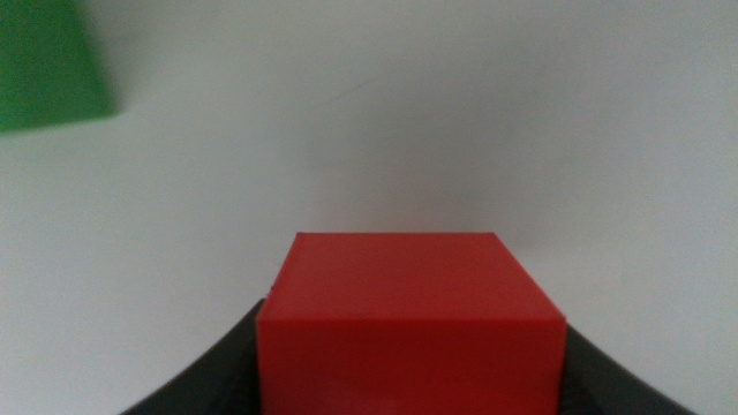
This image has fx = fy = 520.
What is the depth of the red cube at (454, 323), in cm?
8.9
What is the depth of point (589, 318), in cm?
18.5
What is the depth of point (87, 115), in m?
0.146
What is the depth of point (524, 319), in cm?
8.8
